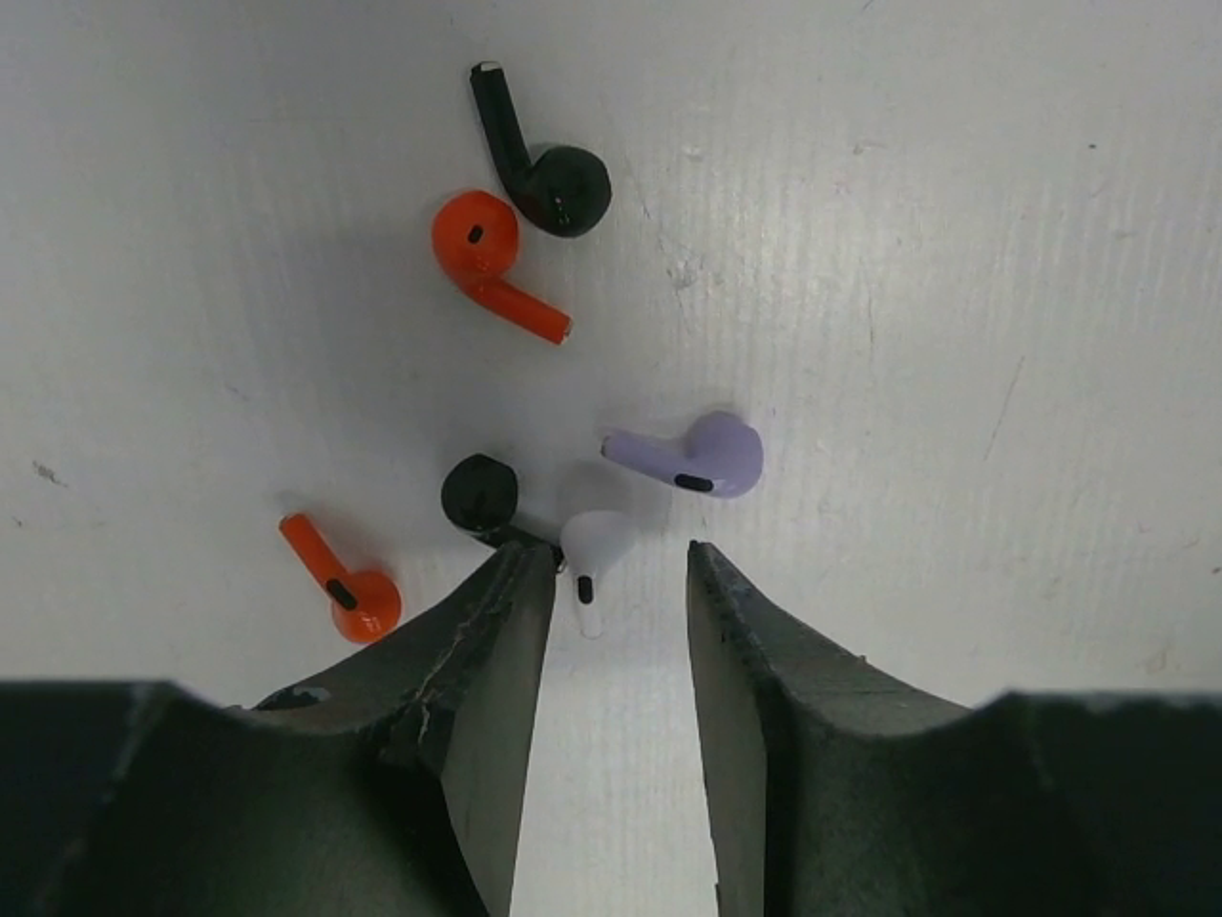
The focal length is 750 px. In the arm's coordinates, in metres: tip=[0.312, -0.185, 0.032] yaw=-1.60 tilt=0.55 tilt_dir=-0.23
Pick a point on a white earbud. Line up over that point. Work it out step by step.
White earbud: pixel (594, 551)
Where the gripper would land: (604, 522)
Offset right in the image ≈ -0.002 m
Offset up in the image ≈ -0.007 m
Image right, in the arm's axes = (cos(yaw), sin(yaw)) = (cos(-1.60), sin(-1.60)) = (-0.029, -1.000)
Image up, in the arm's axes = (-sin(yaw), cos(yaw)) = (1.000, -0.029)
Move = offset right * image right + offset up * image up = -0.002 * (-0.029, -1.000) + (-0.007) * (1.000, -0.029) = (-0.007, 0.002) m
Goal = tip + move = (0.312, -0.185) + (-0.007, 0.002) = (0.305, -0.183) m
Distance to move = sqrt((-0.007)^2 + 0.002^2) = 0.007 m
Lined up to begin with (within 0.02 m)? 0.007 < 0.02, so yes
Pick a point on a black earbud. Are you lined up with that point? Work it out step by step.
Black earbud: pixel (482, 493)
Where the gripper would land: (604, 522)
Offset right in the image ≈ -0.025 m
Offset up in the image ≈ 0.009 m
Image right, in the arm's axes = (cos(yaw), sin(yaw)) = (cos(-1.60), sin(-1.60)) = (-0.029, -1.000)
Image up, in the arm's axes = (-sin(yaw), cos(yaw)) = (1.000, -0.029)
Move = offset right * image right + offset up * image up = -0.025 * (-0.029, -1.000) + 0.009 * (1.000, -0.029) = (0.010, 0.025) m
Goal = tip + move = (0.312, -0.185) + (0.010, 0.025) = (0.322, -0.160) m
Distance to move = sqrt(0.010^2 + 0.025^2) = 0.027 m
Lined up (within 0.02 m)? 0.027 >= 0.02, so no
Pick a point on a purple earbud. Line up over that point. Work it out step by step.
Purple earbud: pixel (692, 457)
Where the gripper would land: (604, 522)
Offset right in the image ≈ 0.019 m
Offset up in the image ≈ 0.017 m
Image right, in the arm's axes = (cos(yaw), sin(yaw)) = (cos(-1.60), sin(-1.60)) = (-0.029, -1.000)
Image up, in the arm's axes = (-sin(yaw), cos(yaw)) = (1.000, -0.029)
Move = offset right * image right + offset up * image up = 0.019 * (-0.029, -1.000) + 0.017 * (1.000, -0.029) = (0.016, -0.019) m
Goal = tip + move = (0.312, -0.185) + (0.016, -0.019) = (0.328, -0.204) m
Distance to move = sqrt(0.016^2 + (-0.019)^2) = 0.025 m
Lined up to begin with (within 0.02 m)? 0.025 >= 0.02, so no
